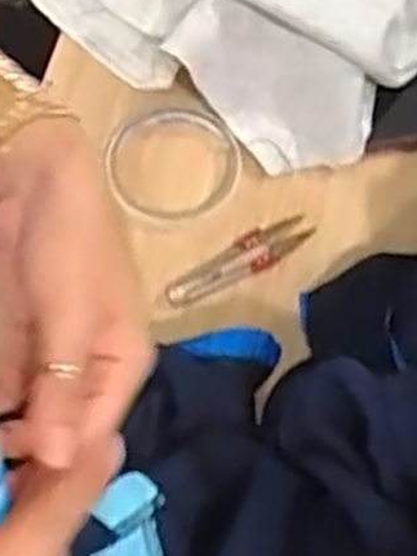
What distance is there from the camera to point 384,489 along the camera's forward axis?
0.40 metres

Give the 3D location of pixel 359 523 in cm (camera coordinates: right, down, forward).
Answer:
(6.0, 9.7, 39.4)

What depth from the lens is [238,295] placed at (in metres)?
0.62

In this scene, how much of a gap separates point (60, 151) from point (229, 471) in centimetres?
17.5

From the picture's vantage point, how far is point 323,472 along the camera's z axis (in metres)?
0.42

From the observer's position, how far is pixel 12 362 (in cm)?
41.4

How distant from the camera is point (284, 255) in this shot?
2.055ft

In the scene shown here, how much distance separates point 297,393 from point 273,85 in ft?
0.87

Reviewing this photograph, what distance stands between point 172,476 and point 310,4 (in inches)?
11.59

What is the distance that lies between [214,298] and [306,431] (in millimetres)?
197

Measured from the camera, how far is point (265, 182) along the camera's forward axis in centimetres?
64.3

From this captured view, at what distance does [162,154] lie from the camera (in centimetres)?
65.2

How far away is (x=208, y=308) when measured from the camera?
0.61 m

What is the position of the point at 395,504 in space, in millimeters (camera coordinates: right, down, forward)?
(74, 89, 390)

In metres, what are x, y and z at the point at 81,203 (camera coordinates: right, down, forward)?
(-0.048, -0.028, 0.377)

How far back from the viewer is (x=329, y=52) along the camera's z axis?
613 mm

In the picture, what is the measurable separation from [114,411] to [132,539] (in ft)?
0.33
